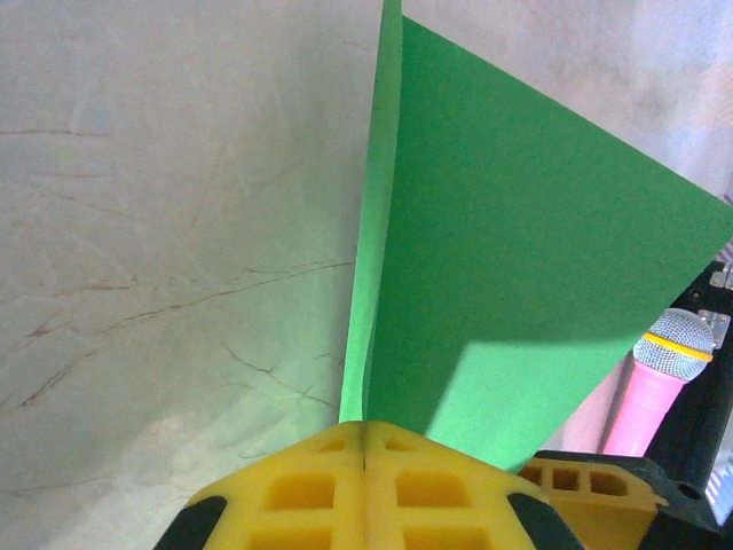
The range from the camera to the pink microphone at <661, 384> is 339mm.
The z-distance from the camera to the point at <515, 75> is 155mm.
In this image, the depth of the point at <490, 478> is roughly 67mm.
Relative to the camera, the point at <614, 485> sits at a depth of 139mm.
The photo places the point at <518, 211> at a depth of 107mm.
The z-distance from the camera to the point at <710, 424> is 399mm.
